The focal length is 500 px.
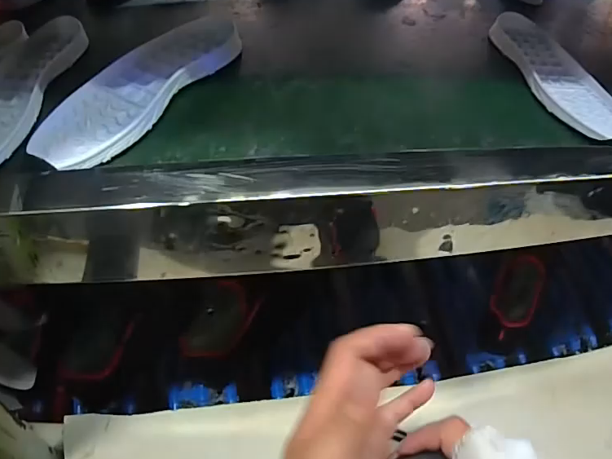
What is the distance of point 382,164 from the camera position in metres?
0.390

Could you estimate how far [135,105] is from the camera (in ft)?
1.467

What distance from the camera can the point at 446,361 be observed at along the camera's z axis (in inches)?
27.14

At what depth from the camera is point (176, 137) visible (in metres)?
0.422

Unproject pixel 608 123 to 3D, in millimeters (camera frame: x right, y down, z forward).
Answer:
(328, -113, 466)

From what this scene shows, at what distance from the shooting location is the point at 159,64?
49.1 cm

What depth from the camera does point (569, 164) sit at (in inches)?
16.13

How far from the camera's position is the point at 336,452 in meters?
0.236

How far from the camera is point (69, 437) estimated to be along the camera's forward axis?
1.722 ft

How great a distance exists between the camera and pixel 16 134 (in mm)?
402

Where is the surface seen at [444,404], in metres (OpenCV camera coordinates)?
(0.167, 0.222, 0.586)
